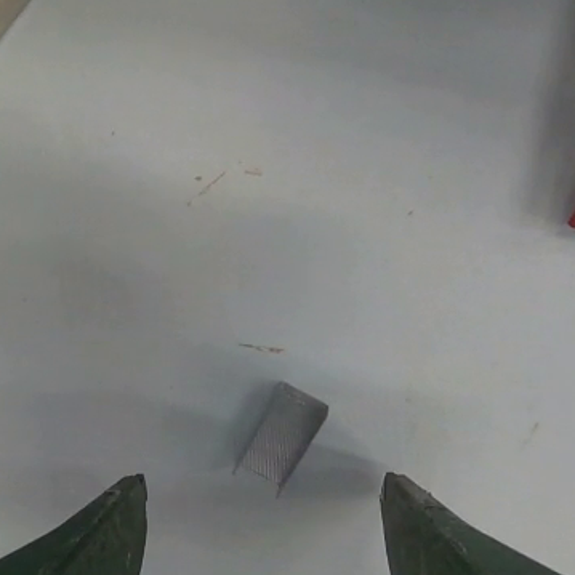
1. distance from the loose staple chunk @ (281, 433) to the table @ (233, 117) (centimeters)? Digits only.
7.4
2. Which is nearest the camera out of the loose staple chunk and the table?
table
3. width of the loose staple chunk (centimeters)? Digits only.
1.4
